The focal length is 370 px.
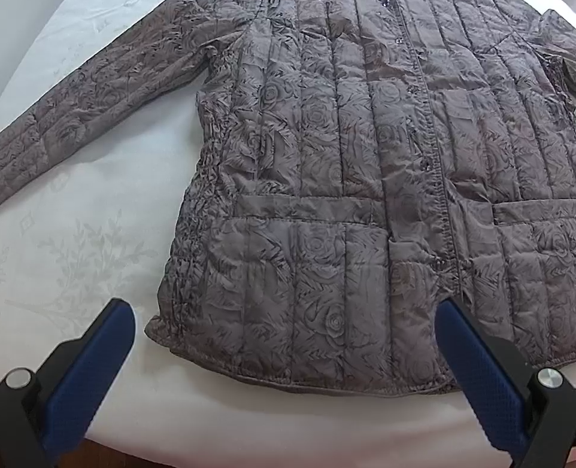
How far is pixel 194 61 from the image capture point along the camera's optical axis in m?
0.36

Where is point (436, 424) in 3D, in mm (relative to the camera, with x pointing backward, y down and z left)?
(-241, 150, -115)

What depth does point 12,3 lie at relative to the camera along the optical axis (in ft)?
2.45

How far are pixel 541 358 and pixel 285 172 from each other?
273 mm

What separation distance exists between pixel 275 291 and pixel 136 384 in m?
0.15

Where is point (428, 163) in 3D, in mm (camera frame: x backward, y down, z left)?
(-303, -61, -124)

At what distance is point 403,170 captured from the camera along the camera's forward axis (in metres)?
0.30

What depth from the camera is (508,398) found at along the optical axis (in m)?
0.07

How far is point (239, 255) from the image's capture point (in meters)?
0.29

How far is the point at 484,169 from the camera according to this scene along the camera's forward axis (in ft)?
0.98

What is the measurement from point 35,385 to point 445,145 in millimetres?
338

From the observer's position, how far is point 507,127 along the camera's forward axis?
310 mm

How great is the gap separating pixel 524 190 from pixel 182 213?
31.0 cm

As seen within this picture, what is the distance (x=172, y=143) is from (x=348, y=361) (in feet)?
0.88

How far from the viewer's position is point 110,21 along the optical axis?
1.521 ft

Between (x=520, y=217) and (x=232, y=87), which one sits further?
(x=232, y=87)

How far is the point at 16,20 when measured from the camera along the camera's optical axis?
794mm

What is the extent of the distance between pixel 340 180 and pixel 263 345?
0.491 ft

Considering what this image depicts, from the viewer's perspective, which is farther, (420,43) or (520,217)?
(420,43)

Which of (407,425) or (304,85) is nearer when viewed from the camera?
(407,425)

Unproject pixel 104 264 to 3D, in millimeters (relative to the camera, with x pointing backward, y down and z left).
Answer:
(-320, 31, 175)
